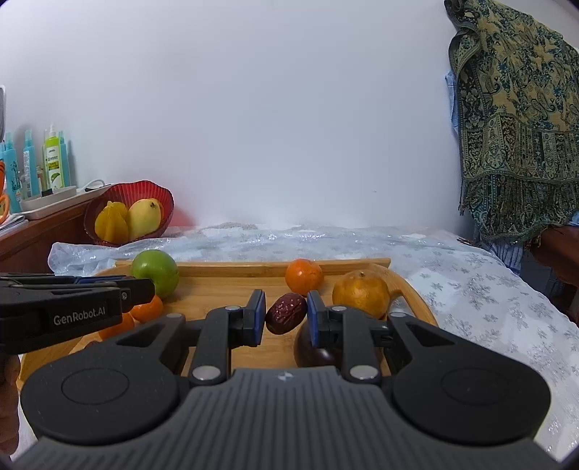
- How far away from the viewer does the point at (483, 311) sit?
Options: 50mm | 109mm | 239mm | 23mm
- 239mm
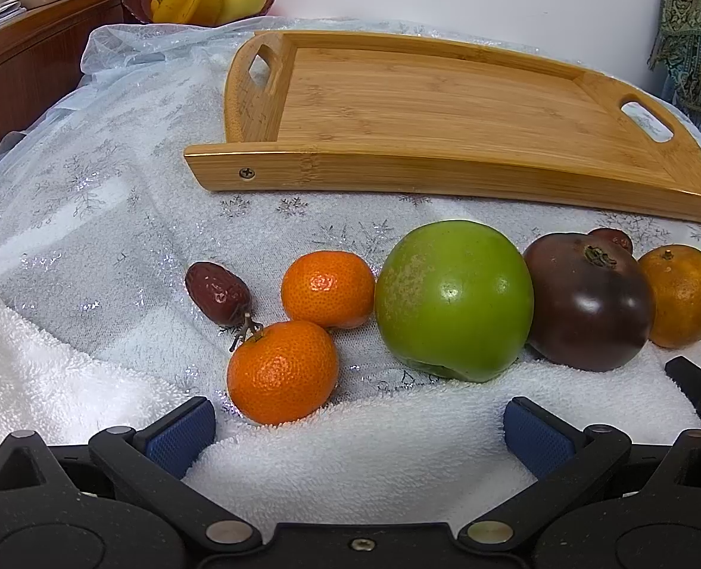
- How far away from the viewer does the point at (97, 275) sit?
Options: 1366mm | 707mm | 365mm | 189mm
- 189mm
